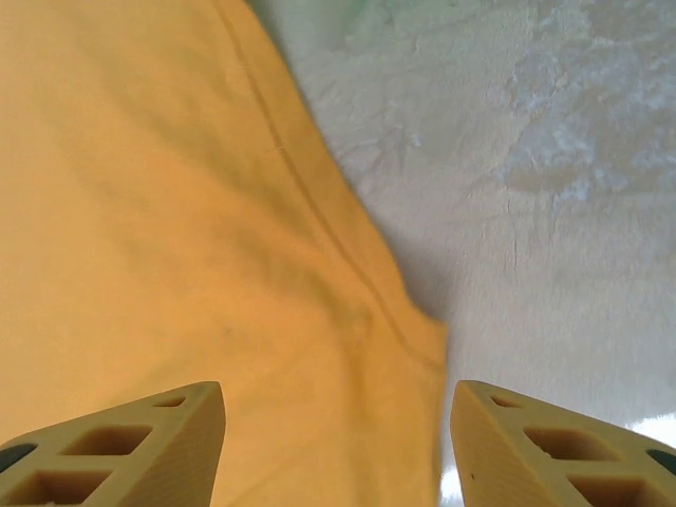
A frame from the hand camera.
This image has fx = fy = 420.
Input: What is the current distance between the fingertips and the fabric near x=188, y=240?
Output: The fingertips are 12.2 centimetres from the fabric.
